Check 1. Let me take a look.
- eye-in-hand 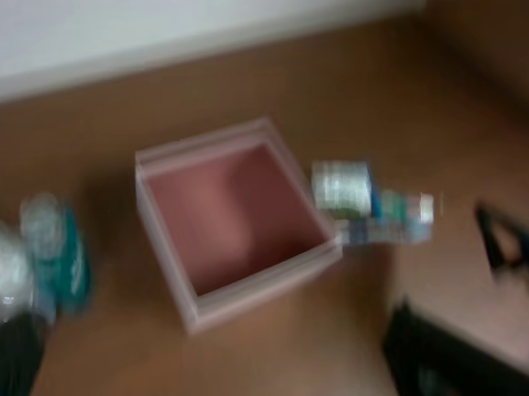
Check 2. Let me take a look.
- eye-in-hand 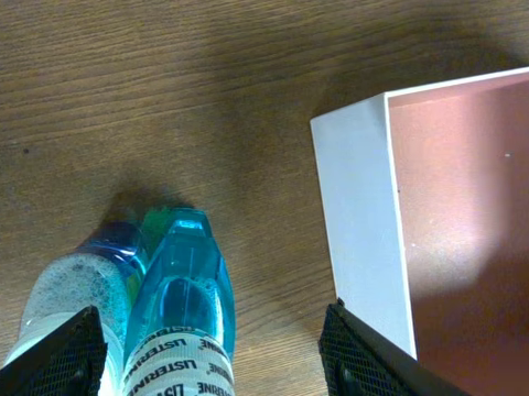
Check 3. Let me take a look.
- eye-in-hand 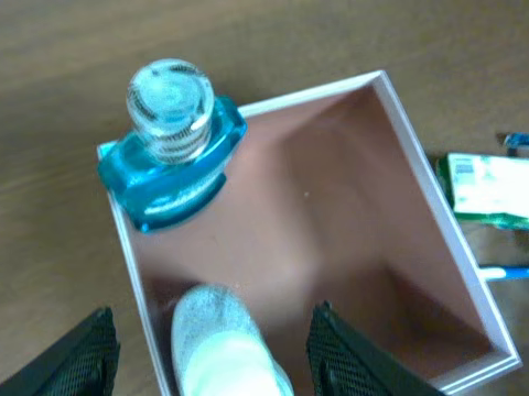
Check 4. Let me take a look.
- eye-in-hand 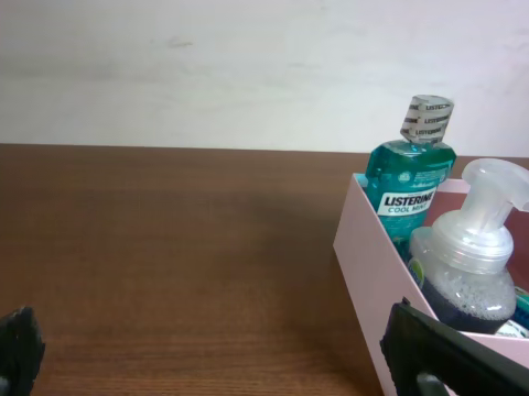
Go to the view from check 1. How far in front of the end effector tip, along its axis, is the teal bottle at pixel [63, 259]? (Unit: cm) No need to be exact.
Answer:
21 cm
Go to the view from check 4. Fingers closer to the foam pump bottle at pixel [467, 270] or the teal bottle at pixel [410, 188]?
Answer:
the foam pump bottle
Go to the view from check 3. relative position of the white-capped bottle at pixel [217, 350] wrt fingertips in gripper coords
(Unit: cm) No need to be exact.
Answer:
0 cm to the right, then 6 cm down, then 4 cm forward
